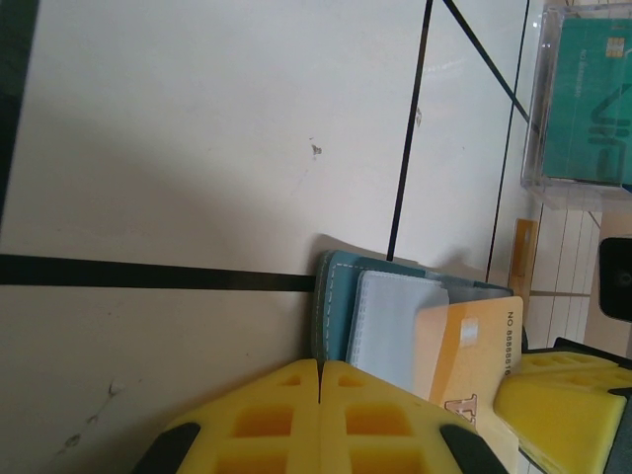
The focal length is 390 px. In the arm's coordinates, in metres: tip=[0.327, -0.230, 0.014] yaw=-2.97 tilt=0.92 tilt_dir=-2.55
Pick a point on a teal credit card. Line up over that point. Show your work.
Teal credit card: at (587, 145)
Where the gripper would land: (302, 374)
Offset right in the picture ≈ 0.181 m
Offset up in the picture ≈ 0.069 m
Picture right, in the arm's axes = (cos(yaw), sin(yaw)) = (cos(-2.97), sin(-2.97)) = (-0.985, -0.171)
Picture up, in the arm's axes = (-sin(yaw), cos(yaw)) = (0.171, -0.985)
Move = offset right × picture right + offset up × picture up = 0.181 × (-0.985, -0.171) + 0.069 × (0.171, -0.985) = (-0.166, -0.099) m
Goal = tip + move = (0.327, -0.230) + (-0.166, -0.099) = (0.161, -0.329) m
Distance to move = √((-0.166)² + (-0.099)²) = 0.193 m
Already lined up (within 0.02 m)? 0.193 ≥ 0.02, so no
